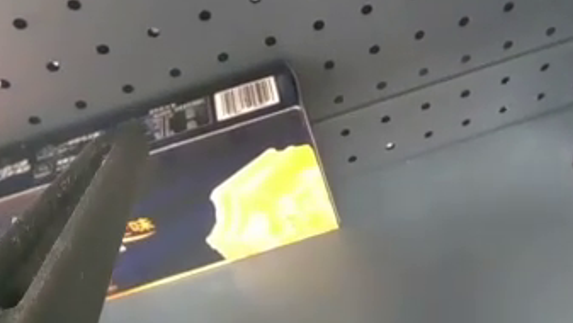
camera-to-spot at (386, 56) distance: 0.301 metres
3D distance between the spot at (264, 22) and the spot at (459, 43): 0.109 metres
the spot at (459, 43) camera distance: 0.302 metres
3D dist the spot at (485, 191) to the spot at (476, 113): 0.049 metres
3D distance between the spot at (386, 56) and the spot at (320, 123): 0.055 metres
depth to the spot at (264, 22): 0.274 metres
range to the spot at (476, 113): 0.340 metres
